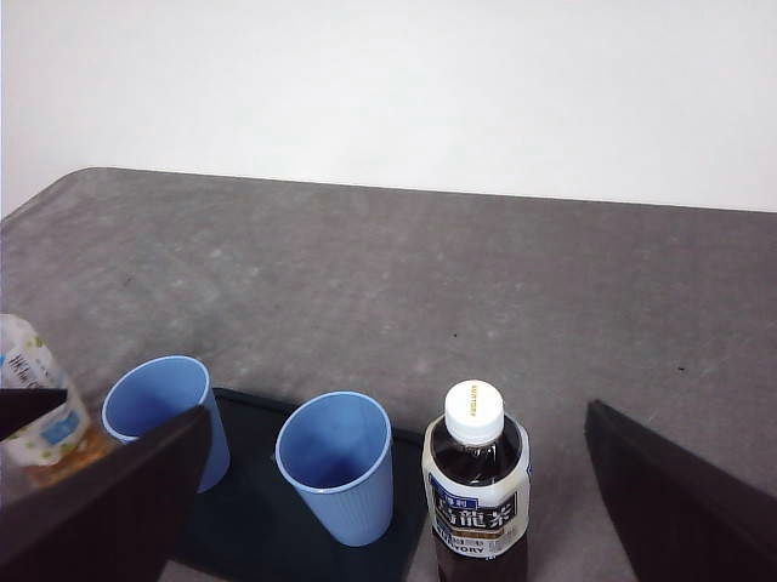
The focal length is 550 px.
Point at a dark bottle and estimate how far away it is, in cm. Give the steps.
Location: (477, 497)
Edges: (424, 480), (529, 480)
Size in the image = 529 - 424 = 105 px
True size ~ 5.8 cm
Distance = focal length * true size / size in the image = 550 * 5.8 / 105 = 30.4 cm
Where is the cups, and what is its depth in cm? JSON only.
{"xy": [158, 408], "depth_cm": 47.9}
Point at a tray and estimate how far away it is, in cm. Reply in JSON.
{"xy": [262, 515], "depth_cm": 46.5}
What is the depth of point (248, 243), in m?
0.773
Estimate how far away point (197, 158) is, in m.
0.924
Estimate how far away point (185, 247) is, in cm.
78.2
